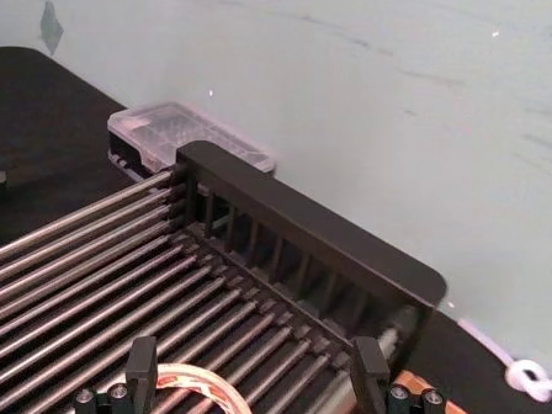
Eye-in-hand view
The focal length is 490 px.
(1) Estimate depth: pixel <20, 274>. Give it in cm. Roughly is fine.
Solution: 30 cm
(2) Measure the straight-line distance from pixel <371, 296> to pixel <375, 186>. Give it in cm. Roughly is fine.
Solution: 12 cm
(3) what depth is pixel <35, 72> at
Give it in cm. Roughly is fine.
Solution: 66 cm
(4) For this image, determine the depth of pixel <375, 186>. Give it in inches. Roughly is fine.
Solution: 16 in
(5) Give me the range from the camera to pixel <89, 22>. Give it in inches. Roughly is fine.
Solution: 23 in
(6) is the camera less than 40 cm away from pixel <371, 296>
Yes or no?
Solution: Yes
